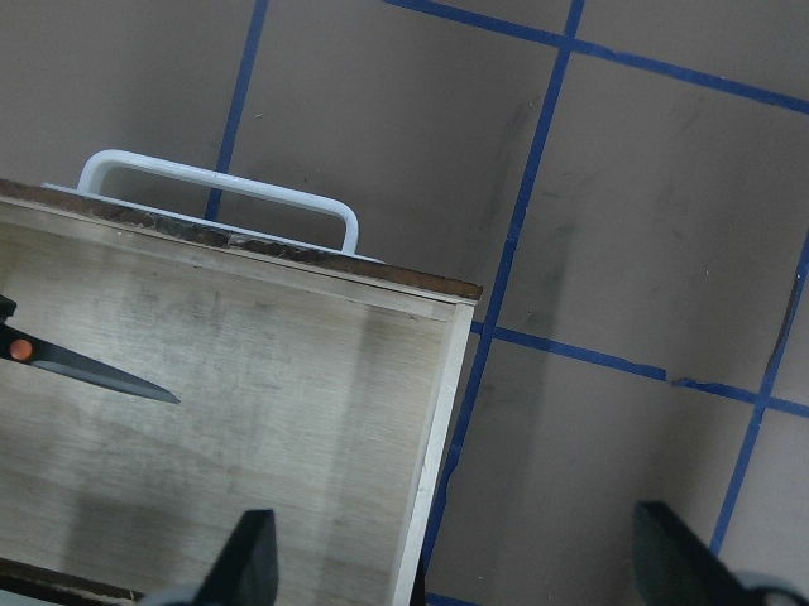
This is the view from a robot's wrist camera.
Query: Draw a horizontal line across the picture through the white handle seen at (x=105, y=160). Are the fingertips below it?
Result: yes
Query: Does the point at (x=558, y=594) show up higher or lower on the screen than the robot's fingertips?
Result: lower
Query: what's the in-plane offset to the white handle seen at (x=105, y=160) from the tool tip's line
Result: 7.7 inches left, 5.0 inches up
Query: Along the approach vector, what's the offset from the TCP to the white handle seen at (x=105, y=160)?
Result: 8.1 inches
